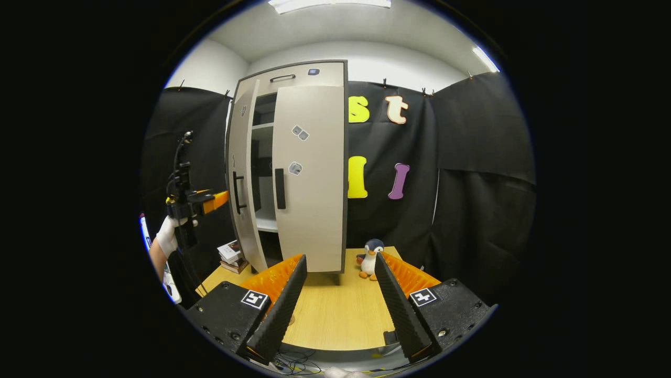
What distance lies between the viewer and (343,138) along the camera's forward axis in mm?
463

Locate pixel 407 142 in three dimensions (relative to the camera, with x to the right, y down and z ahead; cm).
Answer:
(49.6, -46.6, 94.9)

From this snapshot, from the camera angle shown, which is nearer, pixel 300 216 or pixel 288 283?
pixel 288 283

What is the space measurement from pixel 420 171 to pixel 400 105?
0.584 metres

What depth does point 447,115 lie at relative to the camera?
0.733 metres

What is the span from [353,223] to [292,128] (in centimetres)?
84.3

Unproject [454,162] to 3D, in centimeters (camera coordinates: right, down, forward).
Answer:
(82.8, -30.9, 82.0)

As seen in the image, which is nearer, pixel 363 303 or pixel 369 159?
pixel 363 303

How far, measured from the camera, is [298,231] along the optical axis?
1.692 feet

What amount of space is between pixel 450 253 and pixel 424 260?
0.323m

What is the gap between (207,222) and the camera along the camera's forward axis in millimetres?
908

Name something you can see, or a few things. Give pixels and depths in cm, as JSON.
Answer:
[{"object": "wooden table", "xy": [336, 309], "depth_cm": 48.0}]

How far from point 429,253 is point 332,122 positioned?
1.323 meters

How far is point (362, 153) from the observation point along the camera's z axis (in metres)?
0.967

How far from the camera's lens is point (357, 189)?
3.391 feet

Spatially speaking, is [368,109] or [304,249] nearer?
[304,249]

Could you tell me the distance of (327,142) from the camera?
455 mm

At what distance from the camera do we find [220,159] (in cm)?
94.4
